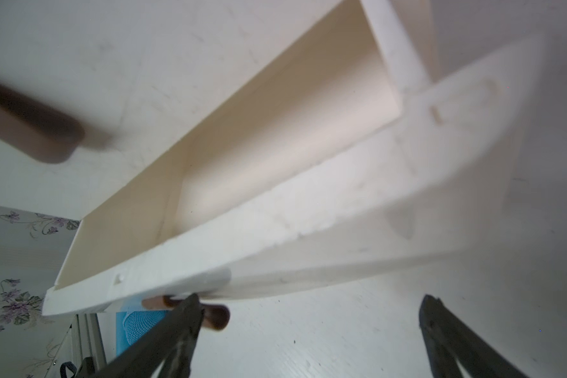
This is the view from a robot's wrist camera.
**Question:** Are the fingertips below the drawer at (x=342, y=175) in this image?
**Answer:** yes

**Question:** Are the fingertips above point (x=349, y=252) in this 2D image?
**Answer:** no

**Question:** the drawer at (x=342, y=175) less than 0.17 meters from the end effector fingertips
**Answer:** yes

